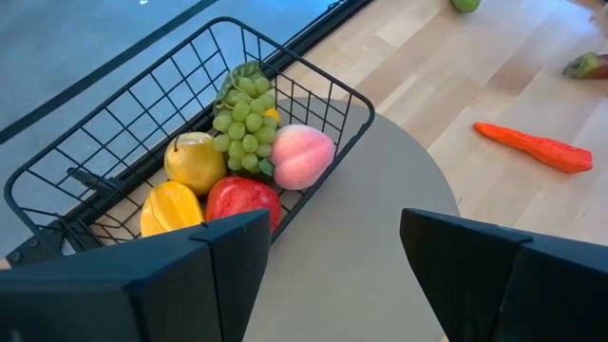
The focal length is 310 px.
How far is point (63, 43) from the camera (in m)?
1.663
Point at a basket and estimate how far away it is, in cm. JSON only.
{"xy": [72, 223], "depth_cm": 36.3}
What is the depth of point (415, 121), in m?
0.442
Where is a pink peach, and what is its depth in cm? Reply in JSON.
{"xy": [302, 146], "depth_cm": 34.3}
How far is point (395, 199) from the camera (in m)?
0.393
